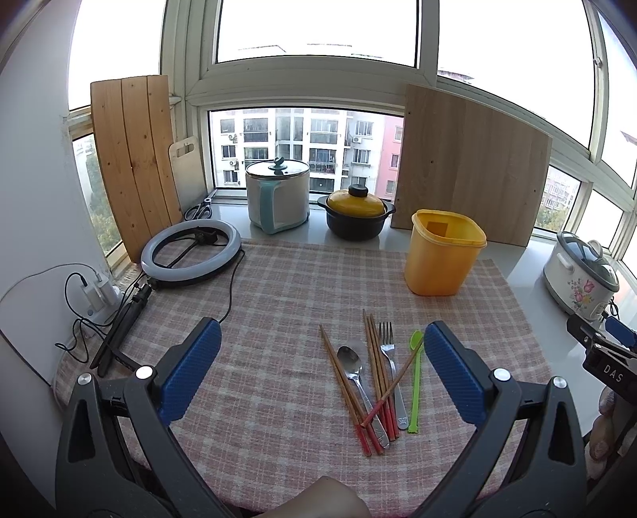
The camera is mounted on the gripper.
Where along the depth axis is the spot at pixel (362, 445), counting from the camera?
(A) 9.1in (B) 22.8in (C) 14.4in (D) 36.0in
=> A
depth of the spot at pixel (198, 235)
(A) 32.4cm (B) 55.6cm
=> B
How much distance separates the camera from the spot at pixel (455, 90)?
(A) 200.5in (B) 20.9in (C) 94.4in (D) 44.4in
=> B
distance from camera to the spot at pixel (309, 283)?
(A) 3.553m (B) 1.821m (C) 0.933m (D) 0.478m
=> D
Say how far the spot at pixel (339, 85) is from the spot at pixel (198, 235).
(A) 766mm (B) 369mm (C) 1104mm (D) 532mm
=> D
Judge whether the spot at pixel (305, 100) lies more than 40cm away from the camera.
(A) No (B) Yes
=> B
